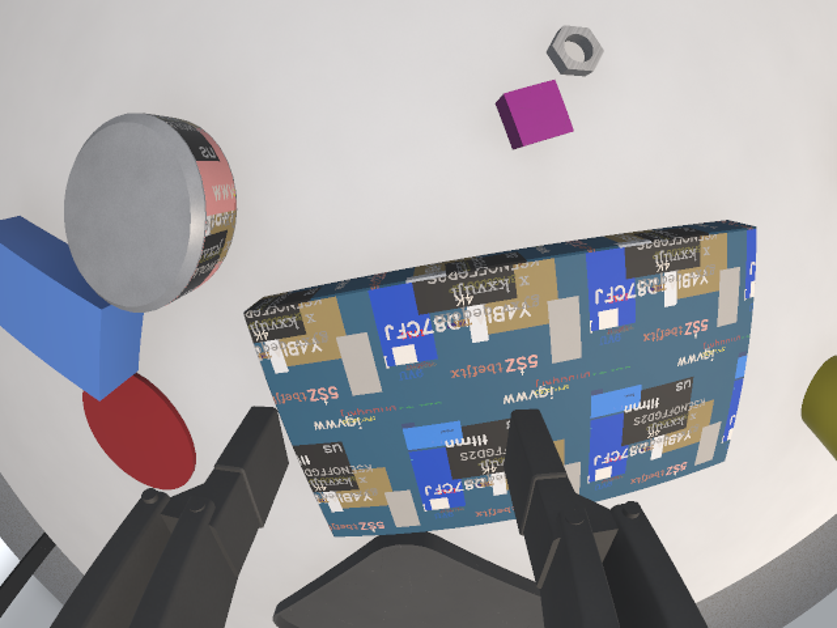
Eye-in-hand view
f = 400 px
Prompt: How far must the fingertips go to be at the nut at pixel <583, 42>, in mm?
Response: The fingertips are 170 mm from the nut at pixel <583, 42>.

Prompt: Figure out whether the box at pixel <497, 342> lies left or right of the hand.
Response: Pretty sure it's right.

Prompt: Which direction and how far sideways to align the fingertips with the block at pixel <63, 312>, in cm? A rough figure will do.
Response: Probably 16 cm left.

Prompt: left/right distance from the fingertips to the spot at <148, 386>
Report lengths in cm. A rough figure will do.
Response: Roughly 14 cm left for the spot at <148, 386>.

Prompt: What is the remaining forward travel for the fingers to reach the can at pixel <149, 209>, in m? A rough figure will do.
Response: Roughly 0.03 m.

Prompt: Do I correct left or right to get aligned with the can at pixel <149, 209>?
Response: I'd say left.

